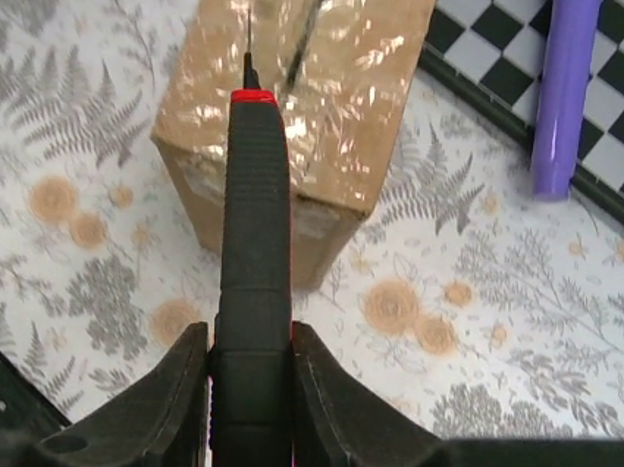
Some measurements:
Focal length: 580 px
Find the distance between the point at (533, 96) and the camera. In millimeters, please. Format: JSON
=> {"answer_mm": 500}
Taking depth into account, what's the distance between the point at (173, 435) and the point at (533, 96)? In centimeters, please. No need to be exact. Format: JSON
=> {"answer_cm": 49}
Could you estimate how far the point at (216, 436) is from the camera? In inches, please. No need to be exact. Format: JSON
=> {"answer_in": 4}
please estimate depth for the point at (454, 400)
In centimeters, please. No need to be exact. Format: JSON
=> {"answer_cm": 46}
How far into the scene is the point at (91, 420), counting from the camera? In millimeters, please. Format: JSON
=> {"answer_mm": 81}
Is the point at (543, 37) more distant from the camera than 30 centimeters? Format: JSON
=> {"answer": true}
